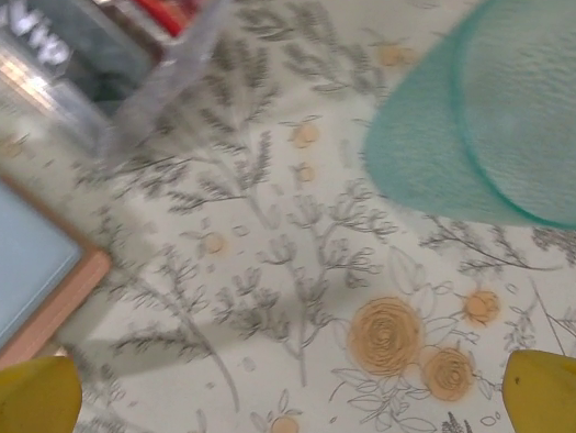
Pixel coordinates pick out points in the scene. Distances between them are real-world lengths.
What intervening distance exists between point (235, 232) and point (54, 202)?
7.9 centimetres

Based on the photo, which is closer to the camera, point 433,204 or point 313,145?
point 433,204

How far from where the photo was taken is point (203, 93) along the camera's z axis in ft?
0.652

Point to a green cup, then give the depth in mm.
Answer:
(505,102), 175 mm

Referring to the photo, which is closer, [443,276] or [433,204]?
[433,204]

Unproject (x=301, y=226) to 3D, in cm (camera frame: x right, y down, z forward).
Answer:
(0.6, 0.5, 20.7)

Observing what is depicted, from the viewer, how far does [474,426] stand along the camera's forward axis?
0.223 meters

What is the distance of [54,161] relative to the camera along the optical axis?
18.4 centimetres

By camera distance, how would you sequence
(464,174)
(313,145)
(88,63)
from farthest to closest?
1. (313,145)
2. (88,63)
3. (464,174)

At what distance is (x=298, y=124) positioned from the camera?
0.681ft

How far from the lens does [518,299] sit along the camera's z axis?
23.1 cm

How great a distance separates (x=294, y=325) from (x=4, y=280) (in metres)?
0.124

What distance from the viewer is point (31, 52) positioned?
159mm

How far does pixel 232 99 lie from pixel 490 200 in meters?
0.126

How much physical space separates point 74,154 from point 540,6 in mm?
190

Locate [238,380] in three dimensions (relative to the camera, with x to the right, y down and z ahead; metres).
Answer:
(-0.023, 0.076, 0.198)

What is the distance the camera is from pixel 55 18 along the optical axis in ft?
0.492

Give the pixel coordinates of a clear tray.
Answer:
(170, 70)

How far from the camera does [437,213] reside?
171 millimetres
